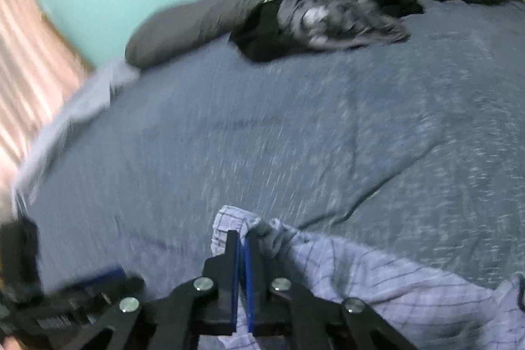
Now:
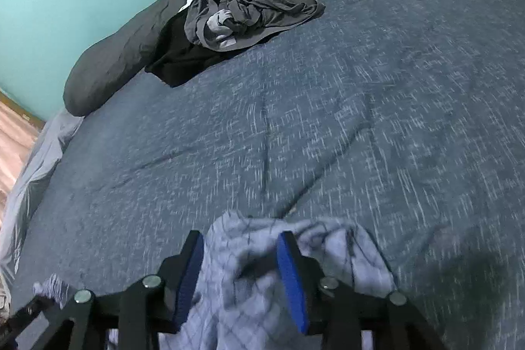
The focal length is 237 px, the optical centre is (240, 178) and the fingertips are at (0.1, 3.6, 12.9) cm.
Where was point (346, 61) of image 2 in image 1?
[428, 87]
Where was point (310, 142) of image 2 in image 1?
[395, 143]
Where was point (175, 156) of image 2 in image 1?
[257, 123]
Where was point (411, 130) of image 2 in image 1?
[473, 156]
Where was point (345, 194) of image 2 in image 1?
[419, 191]
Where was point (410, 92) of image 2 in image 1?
[476, 127]
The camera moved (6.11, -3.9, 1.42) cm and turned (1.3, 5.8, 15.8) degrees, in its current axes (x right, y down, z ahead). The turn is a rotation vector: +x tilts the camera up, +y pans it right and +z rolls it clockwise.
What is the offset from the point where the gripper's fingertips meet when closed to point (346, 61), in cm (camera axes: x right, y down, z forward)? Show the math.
In image 1: (428, 87)
Lens distortion: too large to triangulate
Estimated depth ≈ 24.1 cm
Right of the camera ≈ 12.8 cm
Down from the camera ≈ -14.2 cm
From the fingertips = (right, down, depth) − fingertips = (12.8, -14.2, 24.1) − (0.1, 3.6, 12.9) = (12.7, -17.8, 11.2) cm
Would the fingertips close on that exact spot? no
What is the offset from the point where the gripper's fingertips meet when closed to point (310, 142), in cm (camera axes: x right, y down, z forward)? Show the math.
In image 1: (395, 143)
Lens distortion: too large to triangulate
Estimated depth ≈ 21.0 cm
Right of the camera ≈ 6.4 cm
Down from the camera ≈ -3.3 cm
From the fingertips = (right, down, depth) − fingertips = (6.4, -3.3, 21.0) − (0.1, 3.6, 12.9) = (6.3, -6.9, 8.1) cm
Would the fingertips close on that exact spot? no
